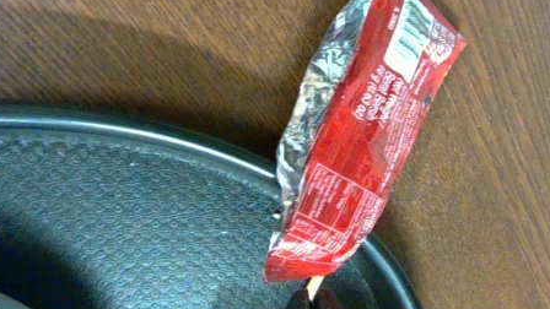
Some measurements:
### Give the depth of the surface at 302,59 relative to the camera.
About 16.4 cm.

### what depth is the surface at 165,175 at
About 16.0 cm.

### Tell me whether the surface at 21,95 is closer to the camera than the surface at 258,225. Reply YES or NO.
YES.

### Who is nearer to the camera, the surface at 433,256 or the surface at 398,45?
The surface at 398,45.

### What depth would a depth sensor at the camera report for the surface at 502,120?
About 19.6 cm.

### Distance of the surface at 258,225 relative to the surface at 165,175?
About 4.4 cm.

